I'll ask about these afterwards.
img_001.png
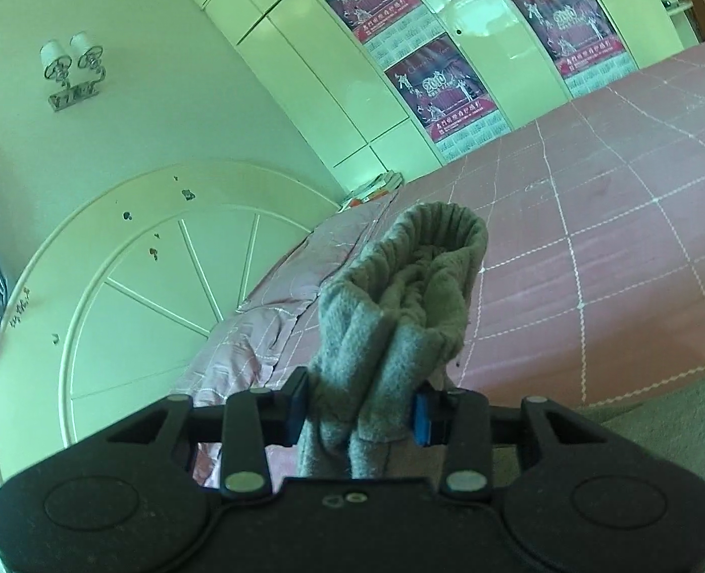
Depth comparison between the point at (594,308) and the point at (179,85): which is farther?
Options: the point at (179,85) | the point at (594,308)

the point at (179,85)

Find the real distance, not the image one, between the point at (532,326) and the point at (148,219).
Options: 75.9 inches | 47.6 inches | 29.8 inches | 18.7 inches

47.6 inches

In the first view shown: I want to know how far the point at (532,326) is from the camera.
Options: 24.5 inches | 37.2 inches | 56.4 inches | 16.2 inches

16.2 inches

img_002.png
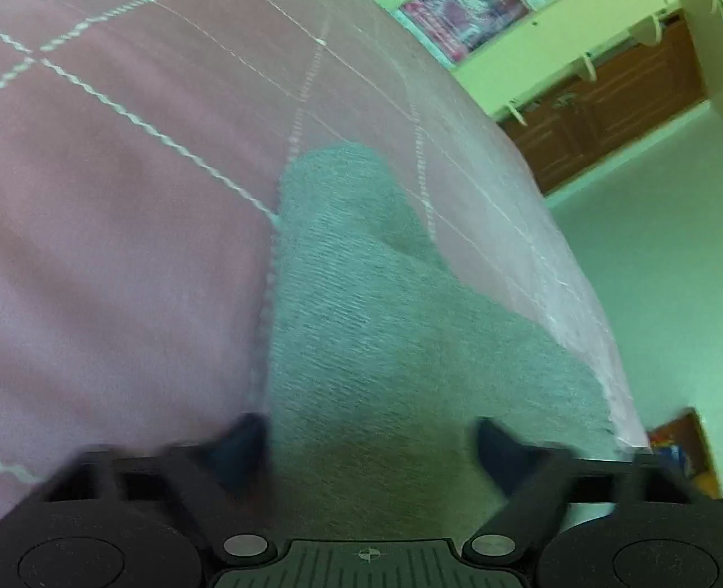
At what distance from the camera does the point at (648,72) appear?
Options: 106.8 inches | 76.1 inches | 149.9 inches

76.1 inches

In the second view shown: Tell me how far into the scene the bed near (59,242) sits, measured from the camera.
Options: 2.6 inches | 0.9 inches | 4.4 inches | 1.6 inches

4.4 inches

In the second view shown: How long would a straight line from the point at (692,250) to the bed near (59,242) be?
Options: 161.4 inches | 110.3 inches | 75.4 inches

110.3 inches

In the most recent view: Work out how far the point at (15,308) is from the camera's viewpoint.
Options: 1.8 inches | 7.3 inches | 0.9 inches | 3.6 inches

3.6 inches

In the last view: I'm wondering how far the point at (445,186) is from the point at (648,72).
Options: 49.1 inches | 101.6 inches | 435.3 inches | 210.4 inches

101.6 inches

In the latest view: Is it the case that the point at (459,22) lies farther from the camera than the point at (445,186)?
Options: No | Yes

Yes

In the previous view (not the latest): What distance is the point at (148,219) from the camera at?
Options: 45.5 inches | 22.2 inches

45.5 inches

